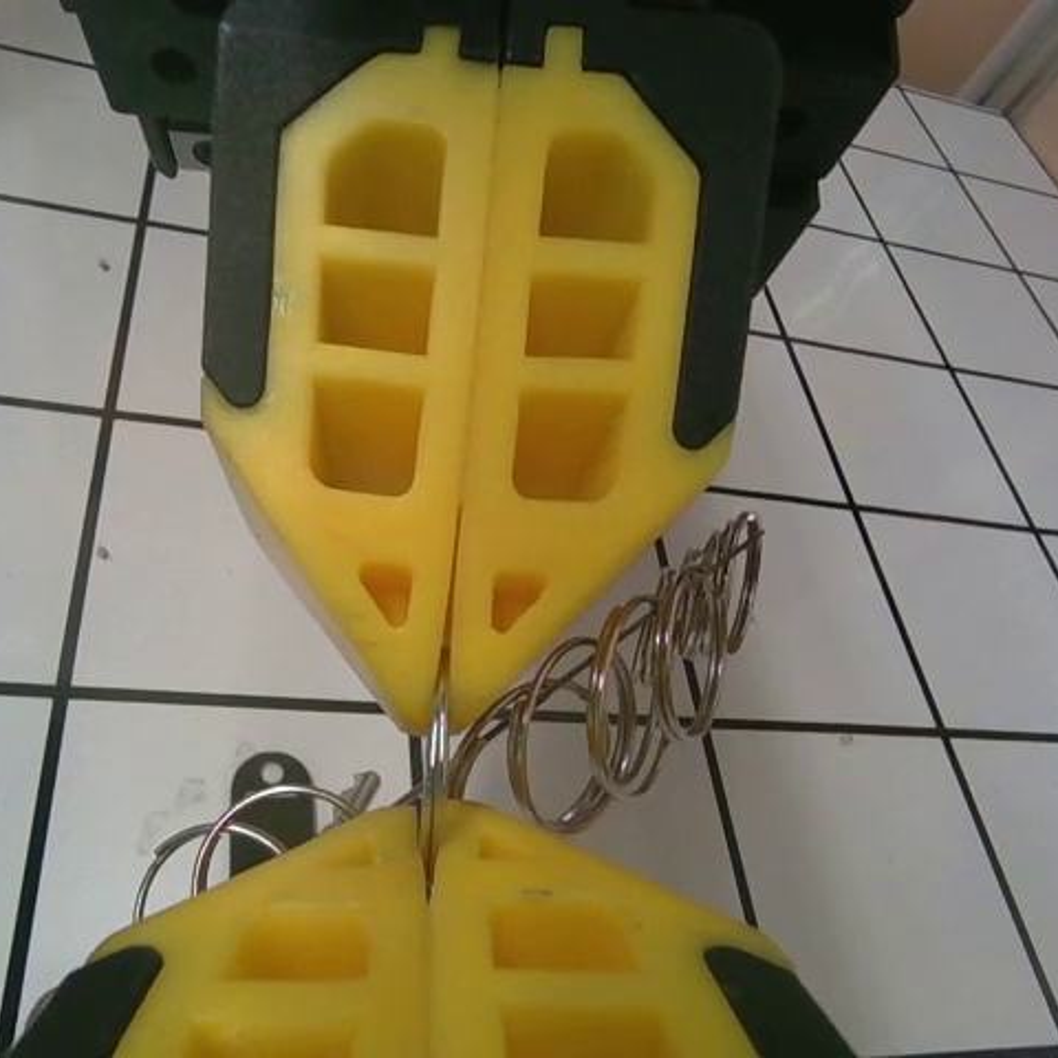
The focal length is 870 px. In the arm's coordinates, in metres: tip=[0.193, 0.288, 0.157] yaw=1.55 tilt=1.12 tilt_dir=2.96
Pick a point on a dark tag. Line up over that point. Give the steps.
Dark tag: at (272, 810)
Spot straight below the gripper: (245, 1028)
Offset right in the picture ≈ 0.002 m
Offset up in the picture ≈ 0.052 m
Picture right, in the arm's axes = (cos(yaw), sin(yaw)) = (cos(1.55), sin(1.55)) = (0.021, 1.000)
Picture up, in the arm's axes = (-sin(yaw), cos(yaw)) = (-1.000, 0.021)
Move = offset right × picture right + offset up × picture up = 0.002 × (0.021, 1.000) + 0.052 × (-1.000, 0.021) = (-0.052, 0.003) m
Target = tip + move = (0.193, 0.288) + (-0.052, 0.003) = (0.141, 0.291) m
Length of the move = √((-0.052)² + 0.003²) = 0.052 m
Lined up before the move (within 0.02 m)? 0.052 ≥ 0.02, so no
